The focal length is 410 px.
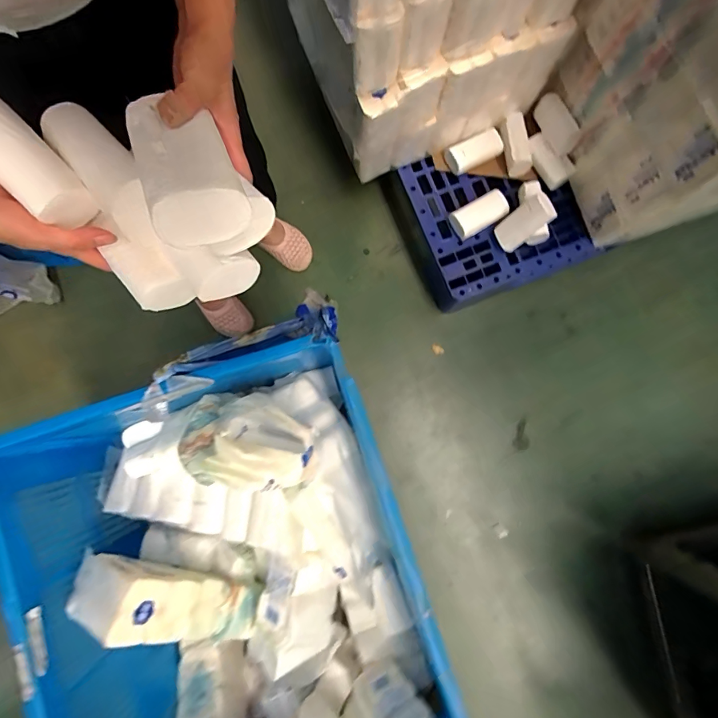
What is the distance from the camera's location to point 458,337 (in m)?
1.11

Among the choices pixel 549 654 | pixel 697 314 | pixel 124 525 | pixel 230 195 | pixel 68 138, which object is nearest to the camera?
pixel 230 195

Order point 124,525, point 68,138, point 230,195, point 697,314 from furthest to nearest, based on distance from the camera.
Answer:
1. point 697,314
2. point 124,525
3. point 68,138
4. point 230,195

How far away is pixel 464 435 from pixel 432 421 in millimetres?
93

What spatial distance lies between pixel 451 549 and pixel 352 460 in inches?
19.08

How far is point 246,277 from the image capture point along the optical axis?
0.40 metres

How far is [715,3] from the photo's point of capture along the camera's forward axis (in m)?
0.52

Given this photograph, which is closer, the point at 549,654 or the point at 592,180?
the point at 592,180

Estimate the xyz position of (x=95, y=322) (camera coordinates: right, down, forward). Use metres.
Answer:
(-0.701, -0.098, 1.100)

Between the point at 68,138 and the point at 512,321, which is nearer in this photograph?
the point at 68,138

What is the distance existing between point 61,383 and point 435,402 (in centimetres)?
98.8

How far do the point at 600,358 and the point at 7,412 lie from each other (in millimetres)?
1570

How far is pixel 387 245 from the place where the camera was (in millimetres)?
1131

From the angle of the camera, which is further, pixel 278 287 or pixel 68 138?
pixel 278 287

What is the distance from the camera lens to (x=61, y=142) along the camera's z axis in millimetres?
345

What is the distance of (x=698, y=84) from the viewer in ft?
1.93

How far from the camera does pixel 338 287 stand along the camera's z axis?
113.0 centimetres

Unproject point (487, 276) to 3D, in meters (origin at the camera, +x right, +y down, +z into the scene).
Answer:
(0.302, -0.194, 0.971)

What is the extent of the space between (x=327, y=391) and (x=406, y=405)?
0.31 m

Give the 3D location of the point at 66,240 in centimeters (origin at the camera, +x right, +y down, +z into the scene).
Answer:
(-24.8, -10.0, 35.0)

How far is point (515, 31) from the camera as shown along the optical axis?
0.72 meters

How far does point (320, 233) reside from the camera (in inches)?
44.32

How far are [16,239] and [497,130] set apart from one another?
3.064 feet
